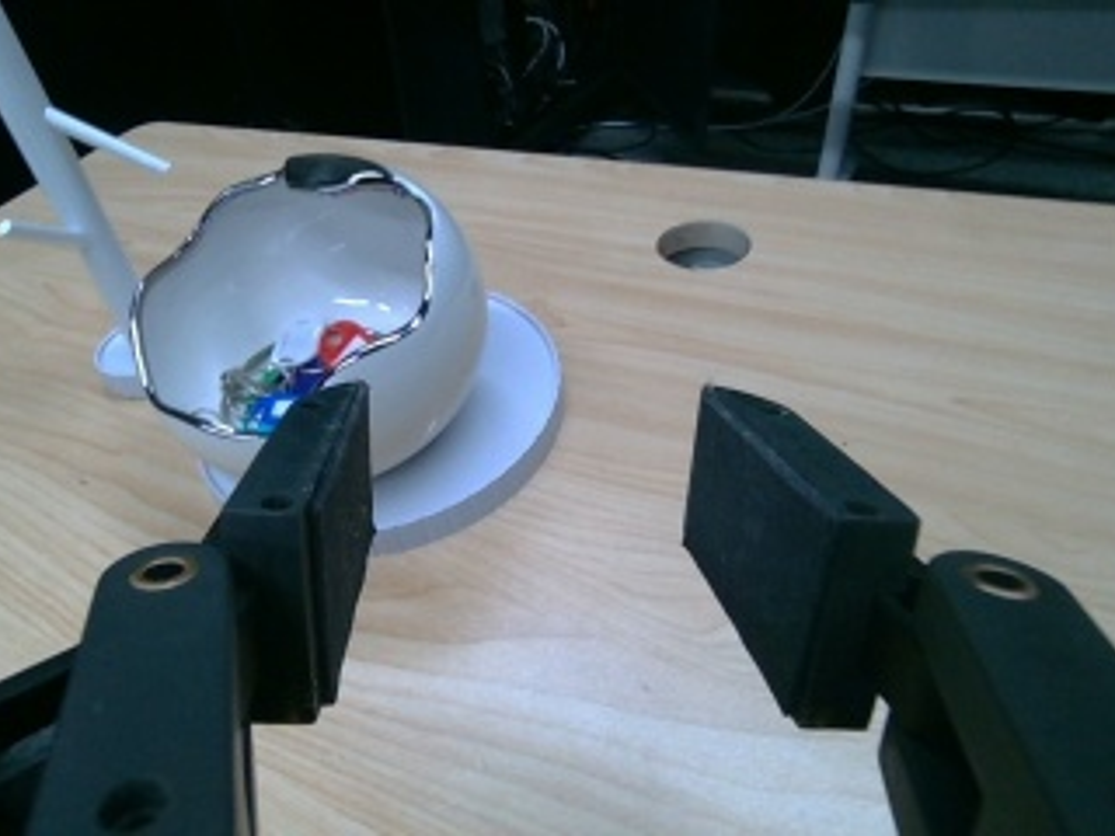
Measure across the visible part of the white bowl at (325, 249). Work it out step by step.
Physical size ≈ 12.2 cm
Edge pixels: (193, 451), (437, 207)
Apparent size = √((437 − 193)² + (451 − 207)²) = 345 px
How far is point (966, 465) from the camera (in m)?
0.283
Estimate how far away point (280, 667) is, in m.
0.077
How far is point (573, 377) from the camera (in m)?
0.353
